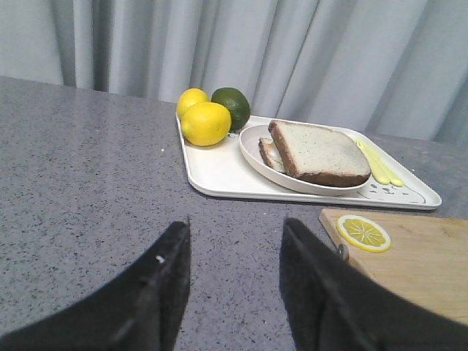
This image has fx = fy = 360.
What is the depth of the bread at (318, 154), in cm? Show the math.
Physical size ≈ 13.8 cm
Edges: (275, 147), (368, 164)
Size in pixels = sqrt((368 - 275)^2 + (164 - 147)^2) = 95 px
Depth = focal length * physical size / size in pixels = 360 * 13.8 / 95 = 52.3 cm
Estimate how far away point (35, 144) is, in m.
0.45
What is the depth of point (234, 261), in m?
0.34
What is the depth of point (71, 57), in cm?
62.8
